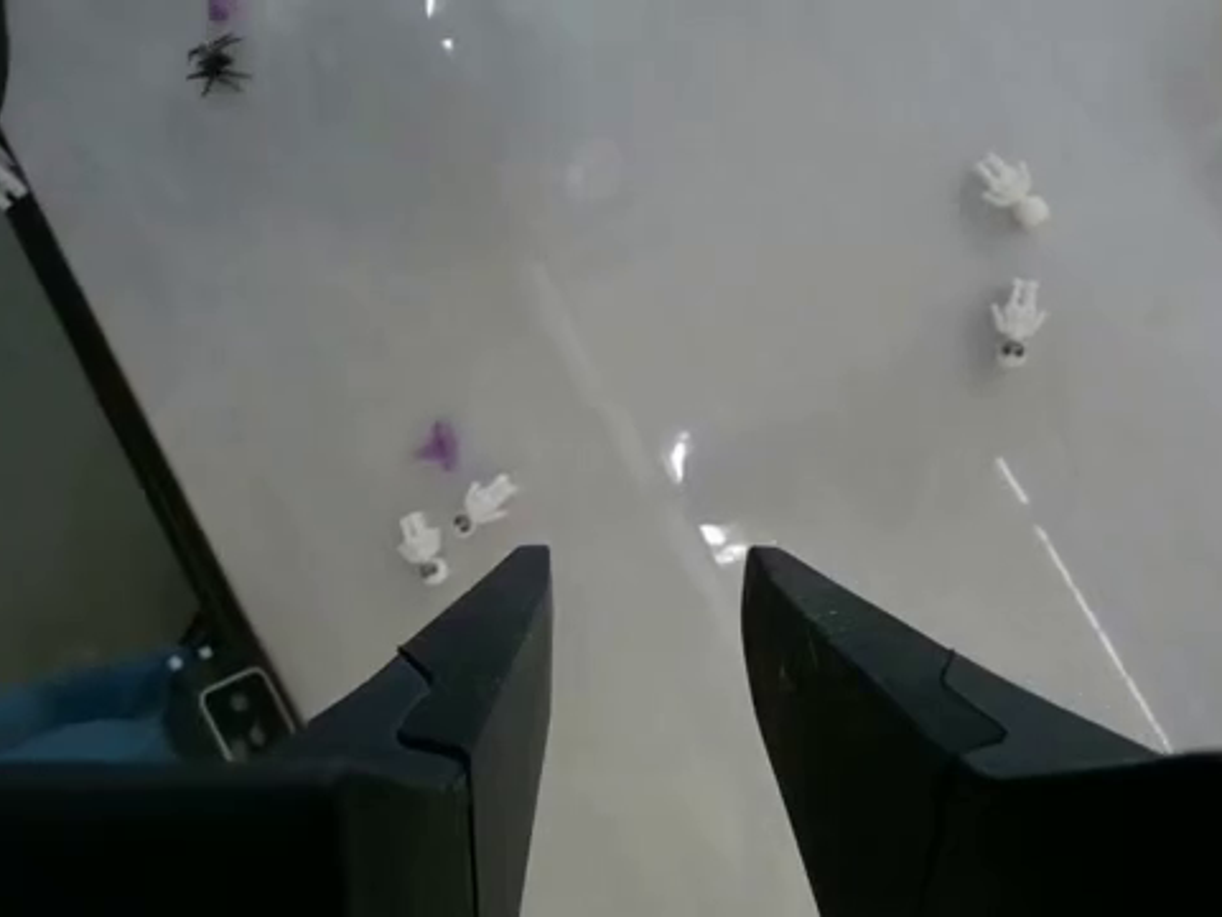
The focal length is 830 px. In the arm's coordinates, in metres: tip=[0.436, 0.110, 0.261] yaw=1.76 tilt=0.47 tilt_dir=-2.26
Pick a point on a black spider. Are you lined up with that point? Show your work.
Black spider: at (217, 72)
Where the gripper would land: (800, 500)
Gap right in the image ≈ -0.285 m
Gap up in the image ≈ 0.210 m
Image right, in the arm's axes = (cos(yaw), sin(yaw)) = (cos(1.76), sin(1.76)) = (-0.188, 0.982)
Image up, in the arm's axes = (-sin(yaw), cos(yaw)) = (-0.982, -0.188)
Move = gap right * image right + gap up * image up = -0.285 * (-0.188, 0.982) + 0.210 * (-0.982, -0.188) = (-0.153, -0.319) m
Goal = tip + move = (0.436, 0.110) + (-0.153, -0.319) = (0.283, -0.209) m
Length of the move = sqrt((-0.153)^2 + (-0.319)^2) = 0.354 m
Lined up (within 0.02 m)? 0.354 >= 0.02, so no
